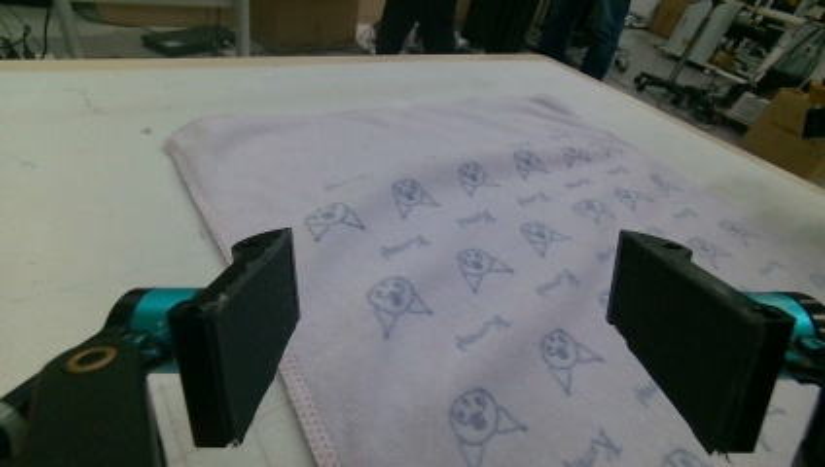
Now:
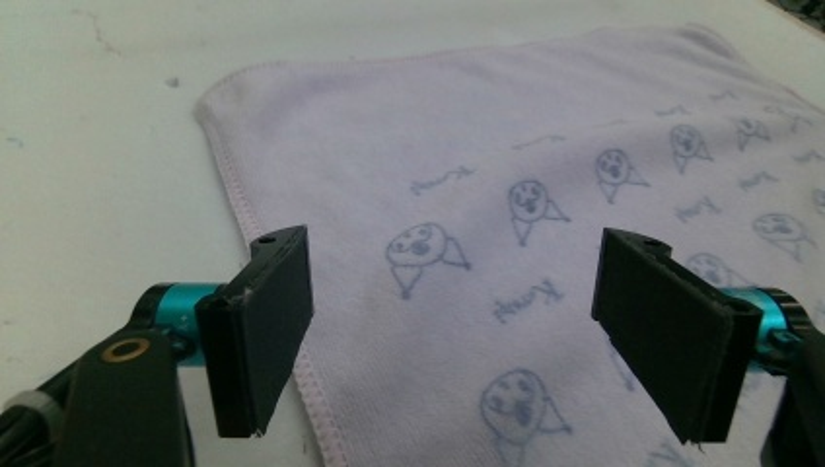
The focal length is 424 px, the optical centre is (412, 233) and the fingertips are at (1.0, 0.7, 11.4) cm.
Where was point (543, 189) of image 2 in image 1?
[419, 186]
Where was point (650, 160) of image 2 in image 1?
[500, 171]
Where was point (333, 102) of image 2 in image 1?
[268, 139]
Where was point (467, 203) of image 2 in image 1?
[363, 192]
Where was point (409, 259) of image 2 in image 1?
[319, 221]
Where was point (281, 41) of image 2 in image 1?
[229, 103]
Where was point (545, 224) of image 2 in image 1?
[421, 207]
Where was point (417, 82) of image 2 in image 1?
[330, 128]
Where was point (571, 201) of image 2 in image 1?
[440, 194]
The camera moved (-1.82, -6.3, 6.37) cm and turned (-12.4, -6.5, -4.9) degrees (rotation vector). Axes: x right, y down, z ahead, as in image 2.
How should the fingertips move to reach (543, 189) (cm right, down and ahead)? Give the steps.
Same point in image 1: (419, 186)
Lens distortion: small
With the camera's turn undone = (419, 186) rotated by (12.4, 6.5, 4.9) degrees = (477, 91)
Shift in y = 91 - 189 = -98 px
Pixels from centre = 91 - 233 = -142 px
Depth = (focal length * move down - pixels from centre * move ahead) / shift = (424 * (-6.3) - (-142) * 6.37) / (-98) = (-2671.2 - (-904.54)) / (-98) = -1766.66 / (-98) = 18.0 cm
Right of the camera = (x - centre x) * depth / focal length = (543 - 412) * 18.0 / 424 = 5.6 cm
Down from the camera = (y - centre y) * depth / focal length = (189 - 233) * 18.0 / 424 = -1.9 cm
From the fingertips = (right, down, depth) - fingertips = (5.6, -1.9, 18.0) - (1.0, 0.7, 11.4) = (4.6, -2.6, 6.6) cm
Between the fingers? no
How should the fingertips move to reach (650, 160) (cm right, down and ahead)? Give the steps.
Same point in image 1: (500, 171)
Lens distortion: small
With the camera's turn undone = (500, 171) rotated by (12.4, 6.5, 4.9) degrees = (568, 80)
Shift in x = 568 - 650 = -82 px
Pixels from centre = 568 - 412 = 156 px
Depth = (focal length * move right - pixels from centre * move ahead) / shift = (424 * (-1.82) - 156 * 6.37) / (-82) = (-771.68 - 993.72) / (-82) = -1765.4 / (-82) = 21.5 cm
Right of the camera = (x - centre x) * depth / focal length = (650 - 412) * 21.5 / 424 = 12.1 cm
Down from the camera = (y - centre y) * depth / focal length = (160 - 233) * 21.5 / 424 = -3.7 cm
From the fingertips = (right, down, depth) - fingertips = (12.1, -3.7, 21.5) - (1.0, 0.7, 11.4) = (11.1, -4.4, 10.1) cm
Between the fingers? no
